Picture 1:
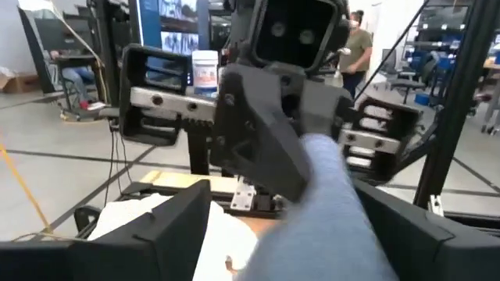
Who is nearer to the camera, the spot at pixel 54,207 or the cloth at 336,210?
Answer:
The cloth at 336,210
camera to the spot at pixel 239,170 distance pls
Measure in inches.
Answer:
Approx. 5.4 in
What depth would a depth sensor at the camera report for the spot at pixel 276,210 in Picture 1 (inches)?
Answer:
Approx. 24.4 in
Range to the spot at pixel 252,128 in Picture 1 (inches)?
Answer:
Approx. 5.4 in
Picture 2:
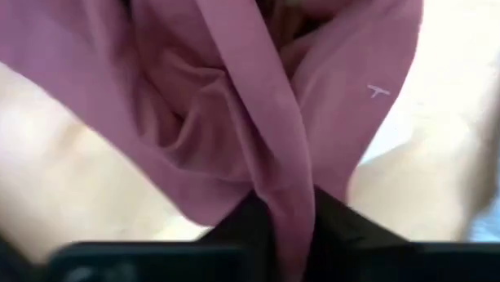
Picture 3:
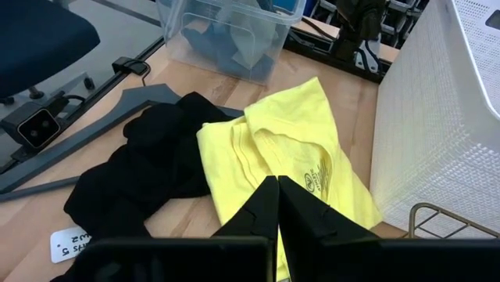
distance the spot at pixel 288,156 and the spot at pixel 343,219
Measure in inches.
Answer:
Approx. 10.9 in
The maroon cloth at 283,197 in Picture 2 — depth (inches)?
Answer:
Approx. 3.3 in
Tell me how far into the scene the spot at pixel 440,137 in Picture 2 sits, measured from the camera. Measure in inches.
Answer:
Approx. 4.1 in
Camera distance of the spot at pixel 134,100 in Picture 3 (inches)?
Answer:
Approx. 16.1 in
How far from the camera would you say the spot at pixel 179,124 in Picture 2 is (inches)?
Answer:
Approx. 4.5 in
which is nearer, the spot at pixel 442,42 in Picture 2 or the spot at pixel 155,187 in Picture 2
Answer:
The spot at pixel 442,42 in Picture 2
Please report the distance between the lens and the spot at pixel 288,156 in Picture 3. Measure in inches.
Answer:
Approx. 13.4 in
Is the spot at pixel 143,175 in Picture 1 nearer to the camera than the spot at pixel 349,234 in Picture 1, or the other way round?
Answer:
The spot at pixel 349,234 in Picture 1
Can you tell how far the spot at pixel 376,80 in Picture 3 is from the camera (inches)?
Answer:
Approx. 22.3 in
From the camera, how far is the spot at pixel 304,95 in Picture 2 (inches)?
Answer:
Approx. 3.9 in
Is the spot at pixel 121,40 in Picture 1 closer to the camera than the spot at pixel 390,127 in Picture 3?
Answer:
No
